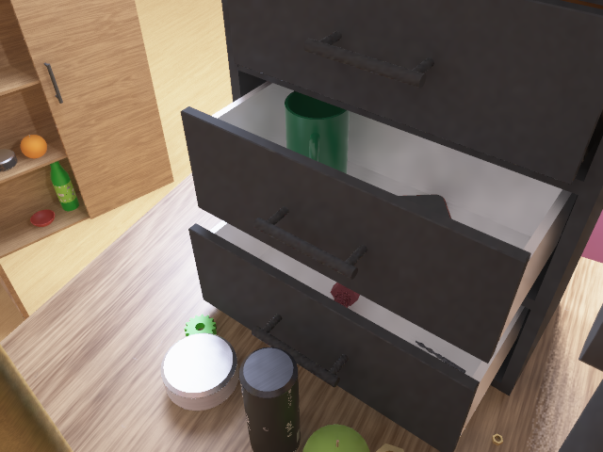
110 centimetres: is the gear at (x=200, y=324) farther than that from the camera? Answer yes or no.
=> no
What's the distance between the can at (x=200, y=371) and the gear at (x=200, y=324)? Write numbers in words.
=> nine centimetres
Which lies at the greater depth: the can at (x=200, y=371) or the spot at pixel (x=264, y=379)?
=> the can at (x=200, y=371)
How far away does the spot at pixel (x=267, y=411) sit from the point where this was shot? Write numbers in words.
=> fifty centimetres
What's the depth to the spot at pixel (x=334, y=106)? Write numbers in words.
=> sixty-two centimetres
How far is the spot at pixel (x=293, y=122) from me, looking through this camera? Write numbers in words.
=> fifty-eight centimetres
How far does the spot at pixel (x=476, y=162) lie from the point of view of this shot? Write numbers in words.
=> fifty-eight centimetres
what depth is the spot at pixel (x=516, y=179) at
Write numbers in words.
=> fifty-six centimetres
